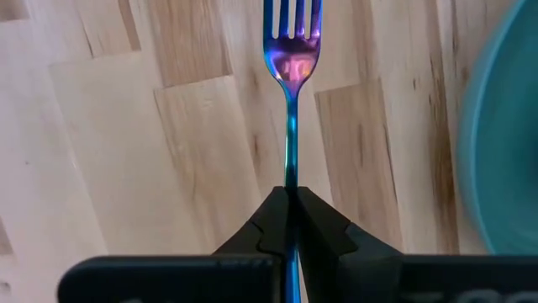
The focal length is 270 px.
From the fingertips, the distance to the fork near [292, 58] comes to 2 inches.
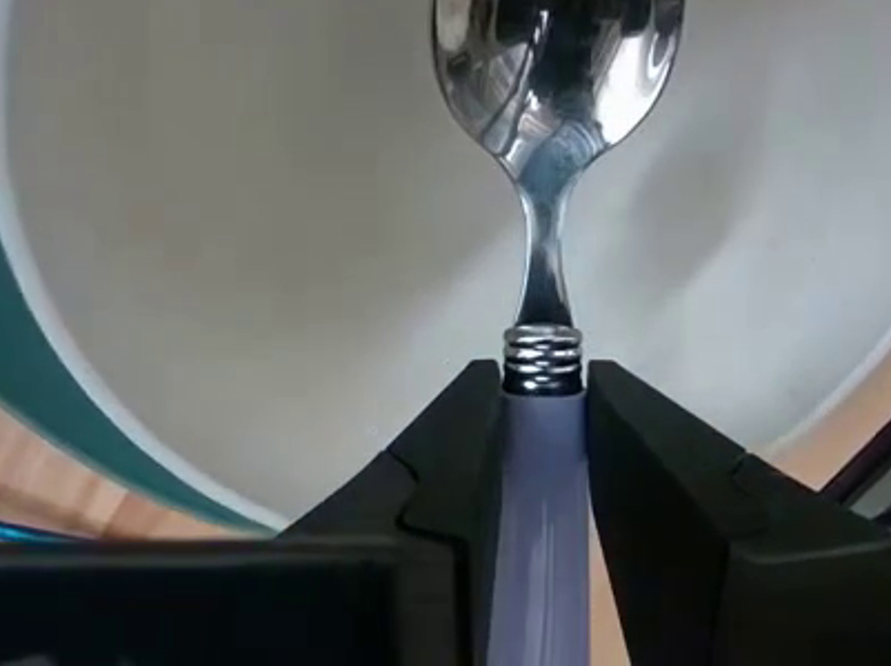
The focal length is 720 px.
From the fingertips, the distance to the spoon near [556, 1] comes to 2 inches.
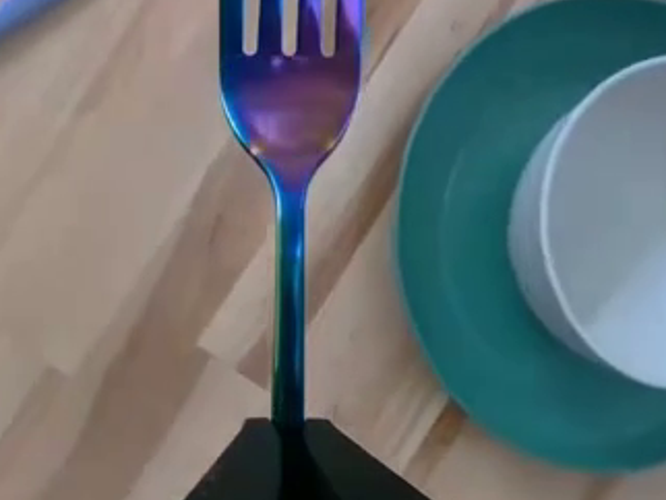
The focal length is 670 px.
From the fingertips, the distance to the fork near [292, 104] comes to 2 inches.
